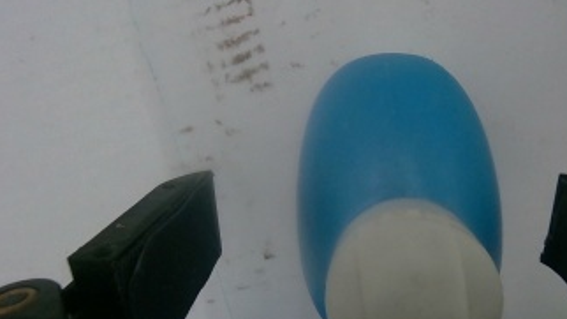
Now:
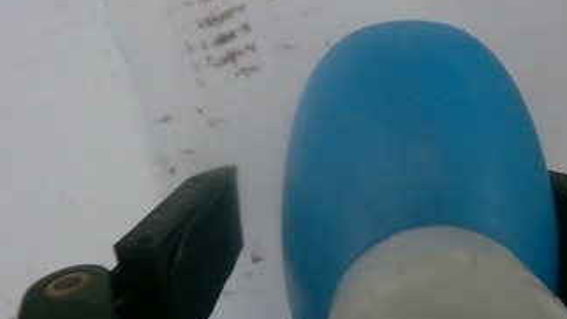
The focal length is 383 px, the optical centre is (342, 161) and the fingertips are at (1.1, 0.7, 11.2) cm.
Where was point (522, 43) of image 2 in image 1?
[504, 60]
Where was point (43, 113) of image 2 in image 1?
[79, 125]
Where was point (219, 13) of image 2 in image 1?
[236, 36]
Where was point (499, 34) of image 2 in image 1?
[483, 53]
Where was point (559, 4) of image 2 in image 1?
[537, 26]
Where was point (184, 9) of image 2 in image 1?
[205, 33]
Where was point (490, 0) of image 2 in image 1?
[475, 23]
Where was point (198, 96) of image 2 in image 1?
[216, 109]
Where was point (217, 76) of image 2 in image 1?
[234, 91]
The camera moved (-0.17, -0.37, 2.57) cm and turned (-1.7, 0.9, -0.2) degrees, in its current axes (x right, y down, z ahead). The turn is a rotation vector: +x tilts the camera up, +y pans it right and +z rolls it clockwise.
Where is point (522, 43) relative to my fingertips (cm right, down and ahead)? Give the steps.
Match in image 1: (504, 60)
Lens distortion: small
Without the rotation = (504, 60) rotated by (1.7, -0.9, 0.2) degrees = (499, 49)
Disparity in x = 499 - 522 = -23 px
Pixels from centre = 499 - 342 = 157 px
Depth = (focal length * move right - pixels from centre * move ahead) / disparity = (383 * (-0.17) - 157 * 2.57) / (-23) = (-65.11 - 403.49) / (-23) = -468.6 / (-23) = 20.4 cm
Right of the camera = (x - centre x) * depth / focal length = (522 - 342) * 20.4 / 383 = 9.6 cm
Down from the camera = (y - centre y) * depth / focal length = (43 - 161) * 20.4 / 383 = -6.3 cm
Offset = (right, down, depth) - fingertips = (9.6, -6.3, 20.4) - (1.1, 0.7, 11.2) = (8.5, -7.0, 9.2) cm
Between the fingers? no
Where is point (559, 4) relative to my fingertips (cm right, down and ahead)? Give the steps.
Match in image 1: (537, 26)
Lens distortion: small
Without the rotation = (537, 26) rotated by (1.7, -0.9, 0.2) degrees = (532, 15)
Disparity in x = 532 - 559 = -27 px
Pixels from centre = 532 - 342 = 190 px
Depth = (focal length * move right - pixels from centre * move ahead) / disparity = (383 * (-0.17) - 190 * 2.57) / (-27) = (-65.11 - 488.3) / (-27) = -553.41 / (-27) = 20.5 cm
Right of the camera ≈ 11.8 cm
Down from the camera ≈ -8.5 cm
Offset = (right, down, depth) - fingertips = (11.8, -8.5, 20.5) - (1.1, 0.7, 11.2) = (10.7, -9.2, 9.3) cm
Between the fingers? no
